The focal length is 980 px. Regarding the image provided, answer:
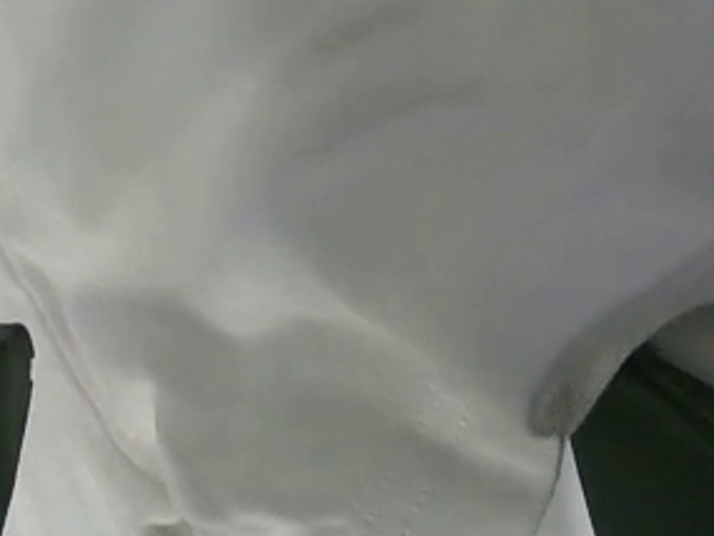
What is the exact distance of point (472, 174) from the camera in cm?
12.6

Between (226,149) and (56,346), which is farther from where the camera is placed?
(56,346)

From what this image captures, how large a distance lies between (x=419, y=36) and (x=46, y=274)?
0.08m

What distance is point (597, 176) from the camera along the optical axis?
0.12 metres

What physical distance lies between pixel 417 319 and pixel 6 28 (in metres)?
0.08

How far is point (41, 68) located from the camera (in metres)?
0.15

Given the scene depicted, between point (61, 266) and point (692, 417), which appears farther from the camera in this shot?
point (61, 266)

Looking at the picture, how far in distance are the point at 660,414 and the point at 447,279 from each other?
32mm

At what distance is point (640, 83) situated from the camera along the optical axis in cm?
11.4

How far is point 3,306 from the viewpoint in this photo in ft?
0.61

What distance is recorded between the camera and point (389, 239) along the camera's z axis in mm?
133

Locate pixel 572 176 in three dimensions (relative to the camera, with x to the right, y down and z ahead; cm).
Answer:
(2.6, -1.1, 12.0)

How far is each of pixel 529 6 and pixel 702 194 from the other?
3.0 cm

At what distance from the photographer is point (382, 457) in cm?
15.4

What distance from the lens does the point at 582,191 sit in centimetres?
12.0

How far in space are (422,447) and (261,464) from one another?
1.12 inches

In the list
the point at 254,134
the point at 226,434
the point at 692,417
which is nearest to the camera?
the point at 692,417

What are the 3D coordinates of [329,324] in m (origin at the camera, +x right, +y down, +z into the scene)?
(-0.004, 0.008, 0.144)

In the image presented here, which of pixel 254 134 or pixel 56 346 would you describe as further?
pixel 56 346

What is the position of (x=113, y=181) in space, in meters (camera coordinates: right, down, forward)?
(-0.039, -0.014, 0.156)

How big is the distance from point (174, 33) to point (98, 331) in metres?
0.06

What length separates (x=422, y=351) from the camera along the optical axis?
0.14m

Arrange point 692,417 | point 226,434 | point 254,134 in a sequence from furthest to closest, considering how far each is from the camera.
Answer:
point 226,434
point 254,134
point 692,417
